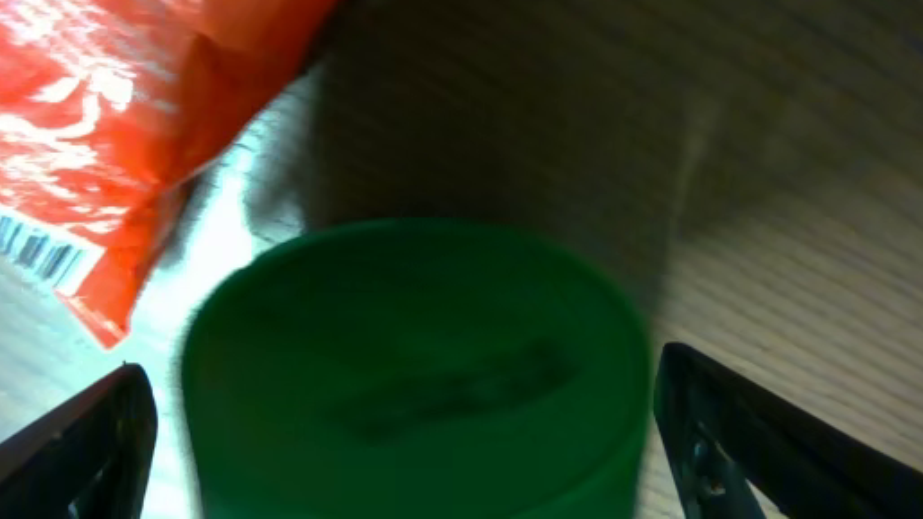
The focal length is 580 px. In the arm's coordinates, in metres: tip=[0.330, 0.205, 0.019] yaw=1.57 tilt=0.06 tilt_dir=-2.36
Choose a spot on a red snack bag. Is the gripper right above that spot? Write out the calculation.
Red snack bag: pixel (74, 15)
Going straight down, the gripper lands at: (388, 407)
Offset right in the image: about -0.036 m
Offset up in the image: about 0.062 m
Image right, in the arm's axes = (cos(yaw), sin(yaw)) = (cos(1.57), sin(1.57)) = (0.001, 1.000)
Image up, in the arm's axes = (-sin(yaw), cos(yaw)) = (-1.000, 0.001)
Move = offset right * image right + offset up * image up = -0.036 * (0.001, 1.000) + 0.062 * (-1.000, 0.001) = (-0.062, -0.036) m
New position = tip + move = (0.330, 0.205) + (-0.062, -0.036) = (0.268, 0.169) m
Distance to move = sqrt((-0.062)^2 + (-0.036)^2) = 0.072 m
Lined up (within 0.02 m)? 0.072 >= 0.02, so no
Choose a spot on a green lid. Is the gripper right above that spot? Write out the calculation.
Green lid: pixel (417, 374)
Going straight down, the gripper lands at: (388, 407)
Offset right in the image: about 0.004 m
Offset up in the image: about 0.006 m
Image right, in the arm's axes = (cos(yaw), sin(yaw)) = (cos(1.57), sin(1.57)) = (0.001, 1.000)
Image up, in the arm's axes = (-sin(yaw), cos(yaw)) = (-1.000, 0.001)
Move = offset right * image right + offset up * image up = 0.004 * (0.001, 1.000) + 0.006 * (-1.000, 0.001) = (-0.006, 0.004) m
New position = tip + move = (0.330, 0.205) + (-0.006, 0.004) = (0.324, 0.209) m
Distance to move = sqrt((-0.006)^2 + 0.004^2) = 0.007 m
Lined up (within 0.02 m)? 0.007 < 0.02, so yes
